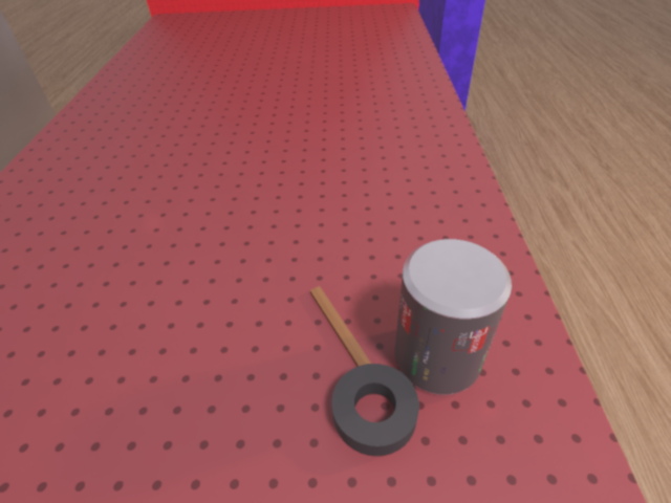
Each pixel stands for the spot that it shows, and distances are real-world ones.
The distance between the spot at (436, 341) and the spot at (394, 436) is 77 mm.
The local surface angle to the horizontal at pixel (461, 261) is 0 degrees.
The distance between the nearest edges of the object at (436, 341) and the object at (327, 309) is 21 mm.
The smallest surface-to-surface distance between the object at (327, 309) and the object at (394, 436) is 4 mm.
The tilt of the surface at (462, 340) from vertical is 0 degrees.
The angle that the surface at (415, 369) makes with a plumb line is 0 degrees.
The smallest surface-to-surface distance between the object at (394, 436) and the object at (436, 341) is 5 mm.
